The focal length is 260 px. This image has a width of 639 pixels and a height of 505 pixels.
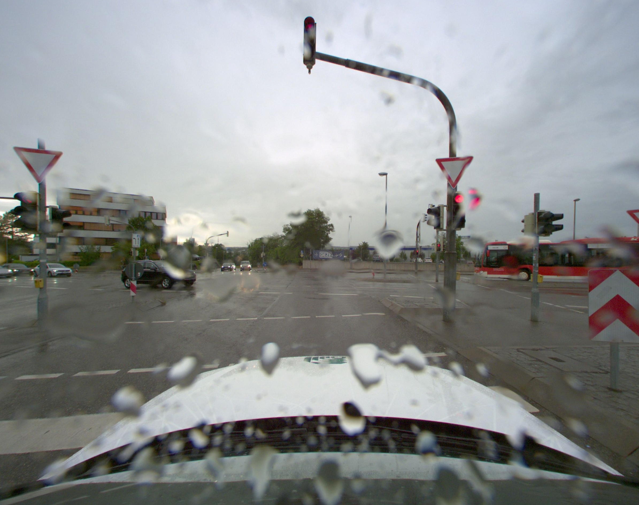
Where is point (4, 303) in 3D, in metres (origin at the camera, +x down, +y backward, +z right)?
(2.07, -10.77, -13.01)

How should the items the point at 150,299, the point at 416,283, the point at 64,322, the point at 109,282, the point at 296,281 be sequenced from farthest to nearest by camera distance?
the point at 296,281
the point at 416,283
the point at 150,299
the point at 109,282
the point at 64,322

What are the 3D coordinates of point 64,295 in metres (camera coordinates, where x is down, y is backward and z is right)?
(2.10, -12.92, -12.63)

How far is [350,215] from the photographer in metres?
38.9

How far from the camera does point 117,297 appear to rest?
8617 mm

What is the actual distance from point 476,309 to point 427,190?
426 centimetres

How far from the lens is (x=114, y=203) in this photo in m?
58.1

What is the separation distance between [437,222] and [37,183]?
9.13 meters

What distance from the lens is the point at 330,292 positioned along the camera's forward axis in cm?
1200

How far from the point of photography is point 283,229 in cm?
5883

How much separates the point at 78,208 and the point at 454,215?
2895 inches

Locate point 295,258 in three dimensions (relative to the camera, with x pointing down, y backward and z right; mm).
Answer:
(1302, -57927, -5379)

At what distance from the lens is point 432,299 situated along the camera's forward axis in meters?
8.88

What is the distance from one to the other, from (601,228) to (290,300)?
988 cm

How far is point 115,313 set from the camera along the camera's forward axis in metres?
7.02

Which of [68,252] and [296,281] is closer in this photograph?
[296,281]

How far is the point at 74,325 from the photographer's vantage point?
628cm

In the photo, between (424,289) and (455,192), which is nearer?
(455,192)

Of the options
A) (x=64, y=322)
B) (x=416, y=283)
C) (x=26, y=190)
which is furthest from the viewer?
(x=416, y=283)

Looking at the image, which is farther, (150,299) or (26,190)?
(150,299)

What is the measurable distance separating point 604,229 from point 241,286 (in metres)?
16.0

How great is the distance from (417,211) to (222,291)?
434 inches

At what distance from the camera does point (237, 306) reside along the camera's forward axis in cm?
859
